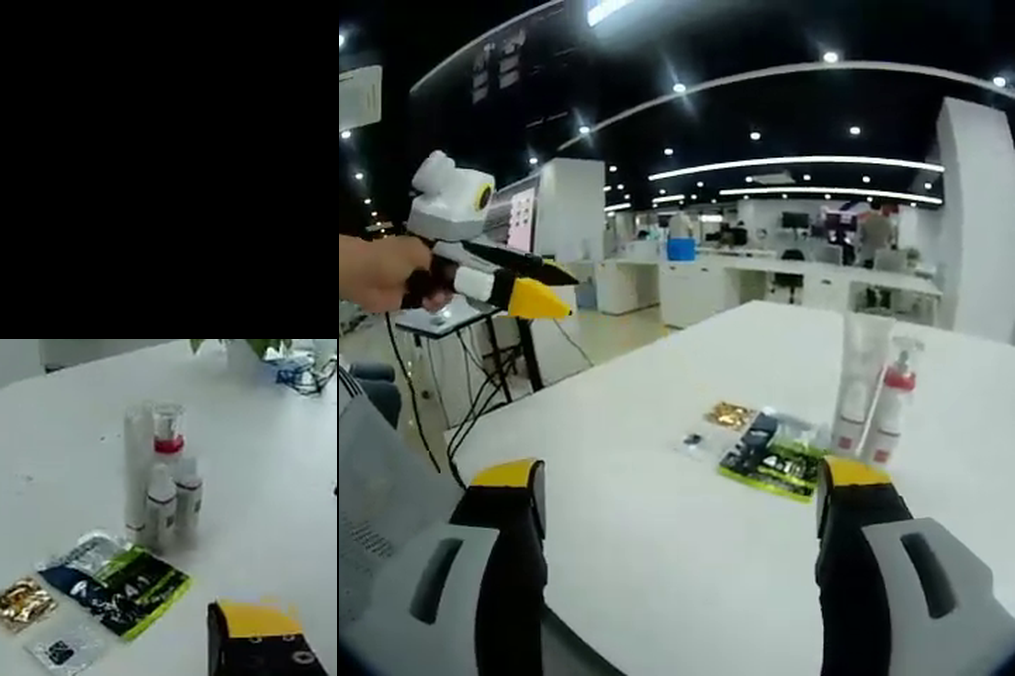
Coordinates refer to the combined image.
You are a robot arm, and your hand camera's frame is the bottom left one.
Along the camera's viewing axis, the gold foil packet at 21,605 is 37 cm out.
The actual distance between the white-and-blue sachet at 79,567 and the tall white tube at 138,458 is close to 15 cm.
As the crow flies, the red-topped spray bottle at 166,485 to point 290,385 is 83 cm.
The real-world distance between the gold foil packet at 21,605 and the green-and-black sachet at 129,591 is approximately 12 cm.
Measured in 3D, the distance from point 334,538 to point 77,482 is 41 cm.
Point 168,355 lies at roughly 140 cm from the camera.
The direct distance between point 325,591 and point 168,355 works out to 122 cm.
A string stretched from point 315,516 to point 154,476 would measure 27 cm.
